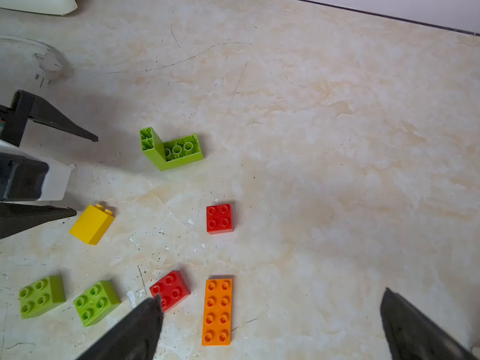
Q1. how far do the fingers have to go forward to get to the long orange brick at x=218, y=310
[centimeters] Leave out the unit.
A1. 11.1

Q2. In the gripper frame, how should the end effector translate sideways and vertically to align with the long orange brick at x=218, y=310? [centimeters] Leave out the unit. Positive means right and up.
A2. -6.3, -16.0

